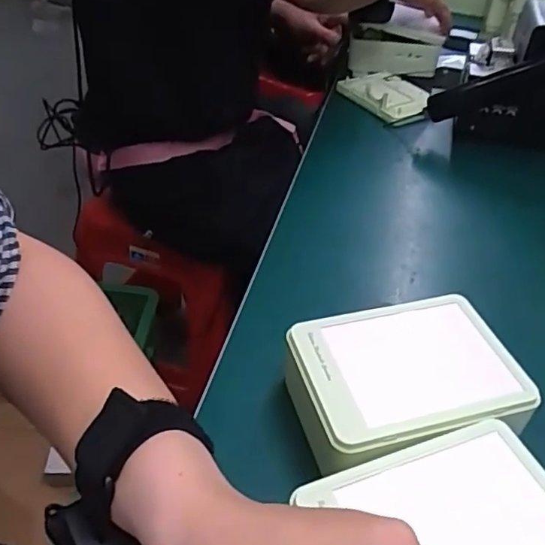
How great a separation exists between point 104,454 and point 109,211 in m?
0.766

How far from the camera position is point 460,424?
1.100ft

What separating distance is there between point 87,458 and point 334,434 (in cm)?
14.5

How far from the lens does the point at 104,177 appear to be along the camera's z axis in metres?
0.927

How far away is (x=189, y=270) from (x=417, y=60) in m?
0.508

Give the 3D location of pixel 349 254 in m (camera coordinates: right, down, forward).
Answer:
(0.071, -0.017, 0.525)

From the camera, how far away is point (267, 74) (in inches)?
40.20

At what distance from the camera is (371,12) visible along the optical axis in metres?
0.797

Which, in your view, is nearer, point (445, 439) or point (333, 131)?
point (445, 439)

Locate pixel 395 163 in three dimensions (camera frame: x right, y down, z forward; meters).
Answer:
(0.148, -0.131, 0.684)

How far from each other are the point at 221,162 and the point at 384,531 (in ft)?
2.451

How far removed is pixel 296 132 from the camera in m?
1.050

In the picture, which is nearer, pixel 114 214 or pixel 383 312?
pixel 383 312

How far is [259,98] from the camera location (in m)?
1.099

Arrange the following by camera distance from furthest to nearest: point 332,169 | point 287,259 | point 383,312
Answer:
point 332,169, point 287,259, point 383,312

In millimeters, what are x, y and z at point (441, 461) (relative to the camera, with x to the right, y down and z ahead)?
(95, 106, 319)

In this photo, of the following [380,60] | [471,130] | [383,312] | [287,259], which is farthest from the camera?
[380,60]

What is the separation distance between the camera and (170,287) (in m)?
1.047

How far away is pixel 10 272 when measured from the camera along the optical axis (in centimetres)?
29.6

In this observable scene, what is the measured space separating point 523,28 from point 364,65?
24.0 cm

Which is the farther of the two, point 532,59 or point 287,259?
point 532,59

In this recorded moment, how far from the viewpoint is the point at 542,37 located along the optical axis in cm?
65.9

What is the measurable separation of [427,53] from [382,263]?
518 mm
